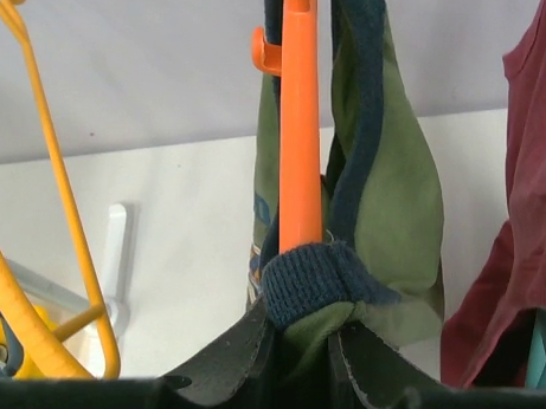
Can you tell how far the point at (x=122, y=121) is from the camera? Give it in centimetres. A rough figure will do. 79cm
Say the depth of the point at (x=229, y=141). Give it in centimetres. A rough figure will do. 79cm
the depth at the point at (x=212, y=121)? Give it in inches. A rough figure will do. 30in
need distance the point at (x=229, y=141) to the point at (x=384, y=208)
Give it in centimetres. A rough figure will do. 63cm
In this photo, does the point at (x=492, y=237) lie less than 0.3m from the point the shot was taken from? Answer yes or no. no
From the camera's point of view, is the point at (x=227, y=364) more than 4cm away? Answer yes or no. yes
